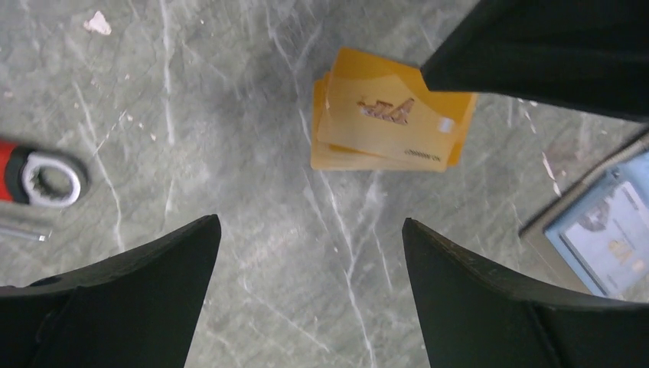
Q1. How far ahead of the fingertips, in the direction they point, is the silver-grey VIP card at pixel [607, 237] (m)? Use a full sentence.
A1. In the pointing direction, the distance still to close between the jaws and the silver-grey VIP card at pixel [607, 237] is 0.043 m.

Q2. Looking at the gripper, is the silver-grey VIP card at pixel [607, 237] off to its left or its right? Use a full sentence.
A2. Relative to the gripper, the silver-grey VIP card at pixel [607, 237] is on the right.

